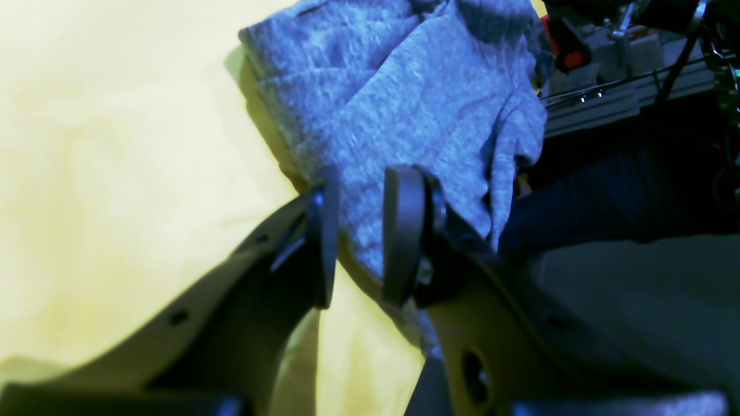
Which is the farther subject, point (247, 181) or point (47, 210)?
point (247, 181)

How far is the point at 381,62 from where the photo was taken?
0.178 m

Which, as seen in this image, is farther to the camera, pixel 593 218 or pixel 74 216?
pixel 593 218

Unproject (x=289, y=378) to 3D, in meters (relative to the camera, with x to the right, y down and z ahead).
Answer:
(-0.035, 0.074, 0.142)

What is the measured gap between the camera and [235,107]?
0.461ft

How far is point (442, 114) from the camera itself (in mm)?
211

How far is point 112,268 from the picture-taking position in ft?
0.345

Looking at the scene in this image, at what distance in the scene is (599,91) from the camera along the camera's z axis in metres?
0.773

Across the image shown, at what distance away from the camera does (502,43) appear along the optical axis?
287 millimetres

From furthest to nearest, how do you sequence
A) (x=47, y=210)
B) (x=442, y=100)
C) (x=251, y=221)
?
(x=442, y=100) > (x=251, y=221) > (x=47, y=210)

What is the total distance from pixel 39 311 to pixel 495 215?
0.773 ft

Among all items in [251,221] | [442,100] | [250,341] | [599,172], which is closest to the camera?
[250,341]

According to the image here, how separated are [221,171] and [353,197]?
59 mm

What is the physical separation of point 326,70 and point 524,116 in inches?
8.07

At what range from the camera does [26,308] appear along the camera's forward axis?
9.1cm

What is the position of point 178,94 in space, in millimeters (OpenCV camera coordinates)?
(-73, -43, 126)

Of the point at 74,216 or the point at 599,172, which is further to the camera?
the point at 599,172

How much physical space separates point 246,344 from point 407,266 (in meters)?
0.045

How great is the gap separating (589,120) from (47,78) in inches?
37.51

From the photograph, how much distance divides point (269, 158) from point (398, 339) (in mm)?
124

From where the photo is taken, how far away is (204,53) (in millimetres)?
135

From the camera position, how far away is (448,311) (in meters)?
0.086

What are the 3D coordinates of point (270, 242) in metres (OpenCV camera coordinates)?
(-0.025, 0.009, 0.084)
